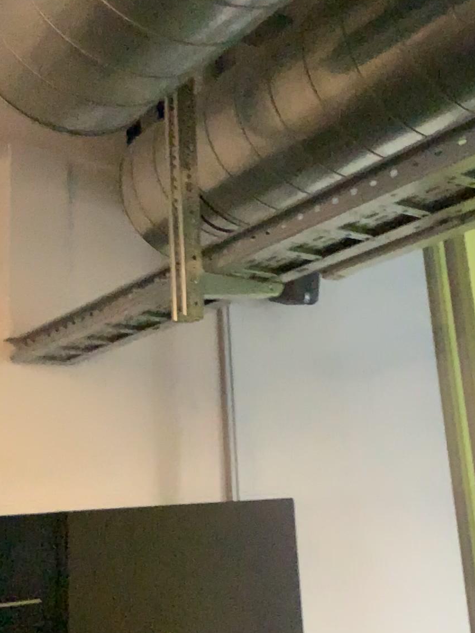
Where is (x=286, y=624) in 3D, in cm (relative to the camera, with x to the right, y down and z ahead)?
(13, 80, 238)

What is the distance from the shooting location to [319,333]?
3.50 meters

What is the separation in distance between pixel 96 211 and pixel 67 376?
0.54 metres

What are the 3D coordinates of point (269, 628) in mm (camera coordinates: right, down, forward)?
(83, 794, 2349)

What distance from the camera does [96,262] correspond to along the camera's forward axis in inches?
114

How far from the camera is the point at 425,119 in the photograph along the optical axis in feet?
5.38

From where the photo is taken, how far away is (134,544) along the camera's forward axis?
7.11 feet

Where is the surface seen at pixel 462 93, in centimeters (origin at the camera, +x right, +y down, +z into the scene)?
(40, -40, 158)

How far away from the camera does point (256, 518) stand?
240 centimetres

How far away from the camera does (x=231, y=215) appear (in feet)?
7.03

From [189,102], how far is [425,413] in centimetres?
211

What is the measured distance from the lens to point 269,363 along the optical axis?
330cm

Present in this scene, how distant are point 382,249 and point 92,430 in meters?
1.37

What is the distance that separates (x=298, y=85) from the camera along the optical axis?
1.83m

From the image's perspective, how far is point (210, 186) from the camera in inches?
79.3
